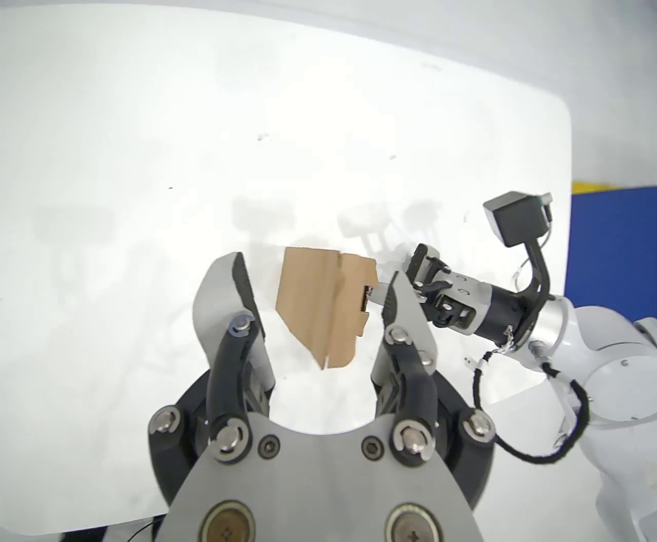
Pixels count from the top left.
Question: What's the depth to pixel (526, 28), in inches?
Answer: About 18 in.

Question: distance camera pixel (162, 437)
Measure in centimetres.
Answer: Approximately 7 cm.

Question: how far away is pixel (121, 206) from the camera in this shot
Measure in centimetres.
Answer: The depth is 23 cm.

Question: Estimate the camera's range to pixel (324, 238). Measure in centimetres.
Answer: 31 cm.

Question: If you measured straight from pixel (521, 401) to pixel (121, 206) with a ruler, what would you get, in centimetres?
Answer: Looks like 205 cm.

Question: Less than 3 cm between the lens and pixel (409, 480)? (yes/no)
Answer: No.

